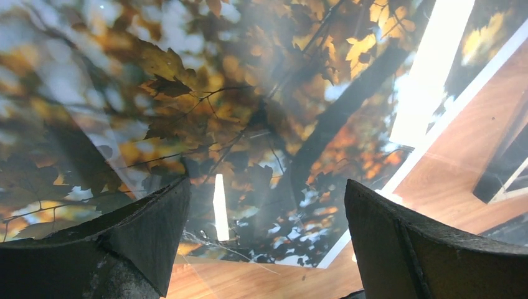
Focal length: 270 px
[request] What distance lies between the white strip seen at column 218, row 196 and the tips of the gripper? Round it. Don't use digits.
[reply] Four centimetres
